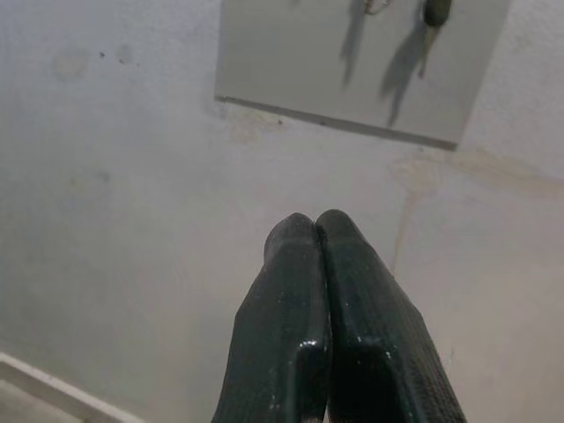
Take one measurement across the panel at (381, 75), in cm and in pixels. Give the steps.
Actual size ≈ 30.5 cm
Edge pixels: (216, 75), (484, 75)
Size in the image = 484 - 216 = 268 px
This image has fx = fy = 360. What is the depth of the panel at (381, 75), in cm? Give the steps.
Distance = focal length · actual size / size in the image = 360 · 30.5 / 268 = 41.0 cm
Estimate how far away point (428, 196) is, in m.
0.418
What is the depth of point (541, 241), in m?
0.396
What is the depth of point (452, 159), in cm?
39.4
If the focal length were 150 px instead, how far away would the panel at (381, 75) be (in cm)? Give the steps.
Distance = focal length · actual size / size in the image = 150 · 30.5 / 268 = 17.1 cm
